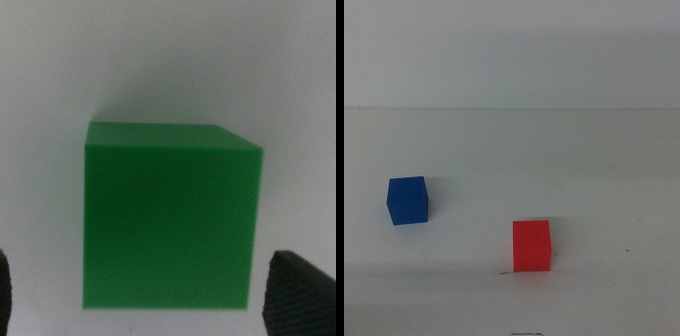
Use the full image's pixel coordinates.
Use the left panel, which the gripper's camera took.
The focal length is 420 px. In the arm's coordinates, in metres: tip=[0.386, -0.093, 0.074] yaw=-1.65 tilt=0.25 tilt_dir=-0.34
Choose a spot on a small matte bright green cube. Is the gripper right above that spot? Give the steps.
Small matte bright green cube: pixel (168, 217)
Where the gripper would land: (136, 283)
Error right in the image: about 0.008 m
Error up in the image: about 0.020 m
Image right, in the arm's axes = (cos(yaw), sin(yaw)) = (cos(-1.65), sin(-1.65)) = (-0.079, -0.997)
Image up, in the arm's axes = (-sin(yaw), cos(yaw)) = (0.997, -0.079)
Move = error right * image right + error up * image up = 0.008 * (-0.079, -0.997) + 0.020 * (0.997, -0.079) = (0.019, -0.010) m
Target = tip + move = (0.386, -0.093) + (0.019, -0.010) = (0.405, -0.103) m
Distance to move = sqrt(0.019^2 + (-0.010)^2) = 0.021 m
Lined up (within 0.02 m)? 0.021 >= 0.02, so no
